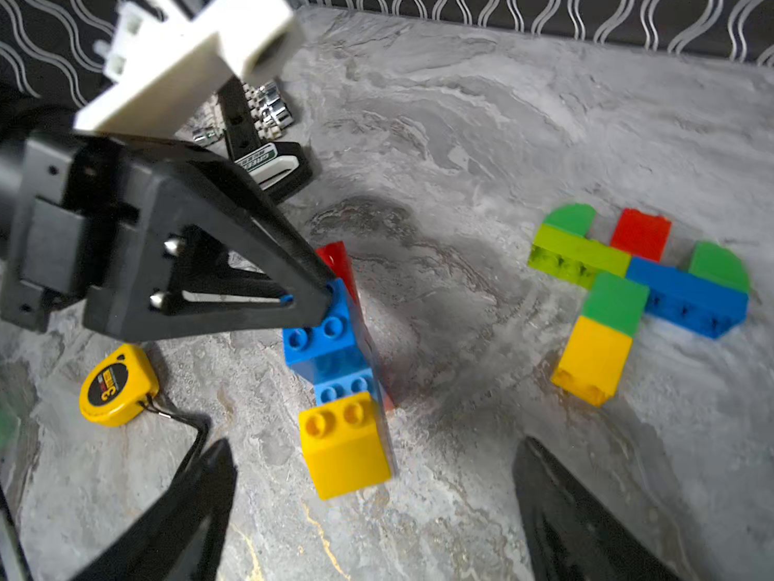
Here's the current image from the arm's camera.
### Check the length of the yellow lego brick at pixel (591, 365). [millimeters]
47 millimeters

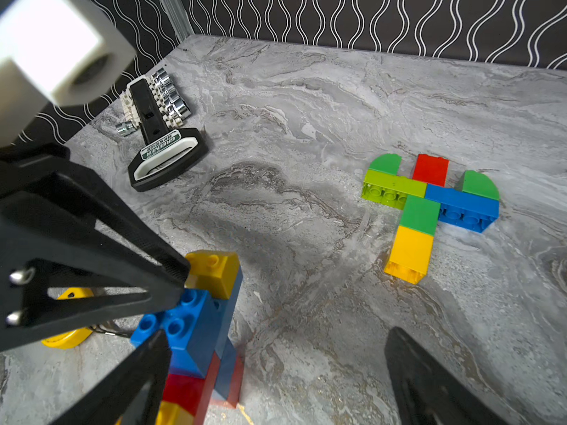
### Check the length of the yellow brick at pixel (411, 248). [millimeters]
48 millimeters

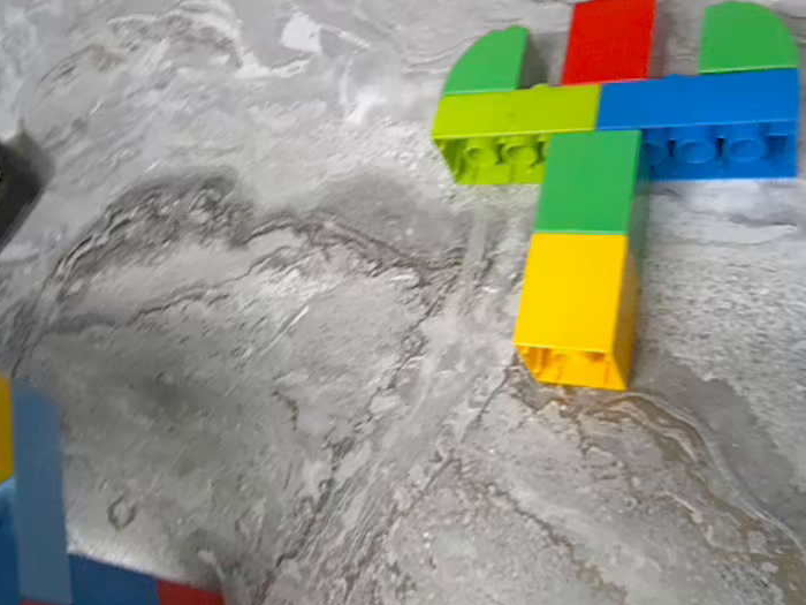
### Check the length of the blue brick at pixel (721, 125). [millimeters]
64 millimeters

